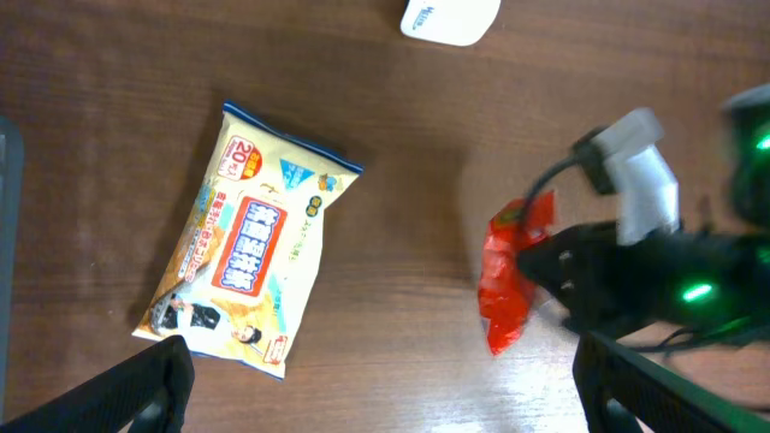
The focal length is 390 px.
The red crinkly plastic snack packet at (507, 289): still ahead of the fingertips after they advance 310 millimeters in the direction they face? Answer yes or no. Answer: No.
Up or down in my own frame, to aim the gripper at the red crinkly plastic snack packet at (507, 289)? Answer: Down.
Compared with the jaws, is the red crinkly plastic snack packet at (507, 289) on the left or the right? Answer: Right.
